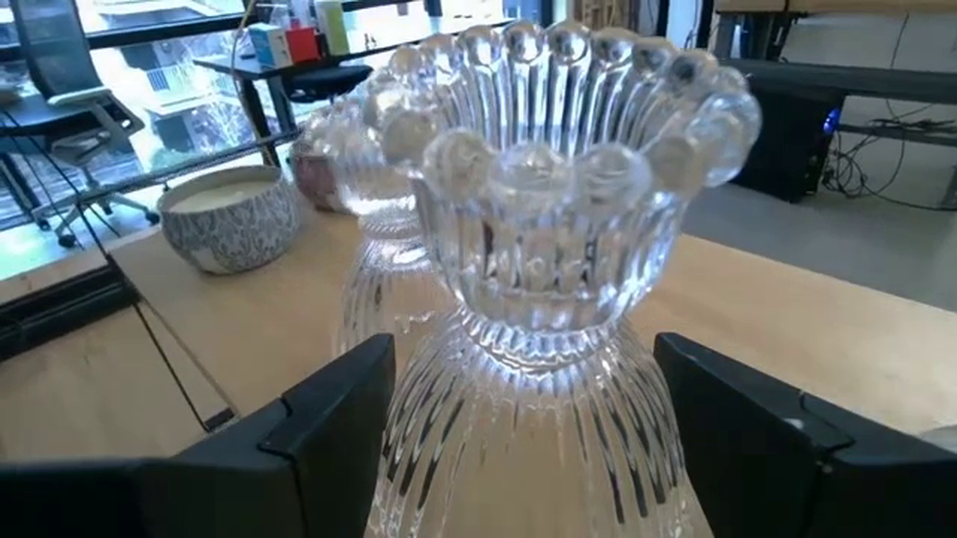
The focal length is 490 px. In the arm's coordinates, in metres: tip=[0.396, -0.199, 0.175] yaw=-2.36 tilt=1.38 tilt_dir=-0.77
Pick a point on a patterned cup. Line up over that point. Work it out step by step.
Patterned cup: pixel (225, 224)
Spot straight below the gripper: (545, 479)
Error right in the picture ≈ -0.132 m
Error up in the picture ≈ 0.115 m
Picture right, in the arm's axes = (cos(yaw), sin(yaw)) = (cos(-2.36), sin(-2.36)) = (-0.710, -0.704)
Picture up, in the arm's axes = (-sin(yaw), cos(yaw)) = (0.704, -0.710)
Move = error right · picture right + error up · picture up = -0.132 · (-0.710, -0.704) + 0.115 · (0.704, -0.710) = (0.175, 0.011) m
New position = tip + move = (0.396, -0.199) + (0.175, 0.011) = (0.571, -0.188) m
Distance to move = √(0.175² + 0.011²) = 0.175 m
Already lined up (within 0.02 m)? 0.175 ≥ 0.02, so no
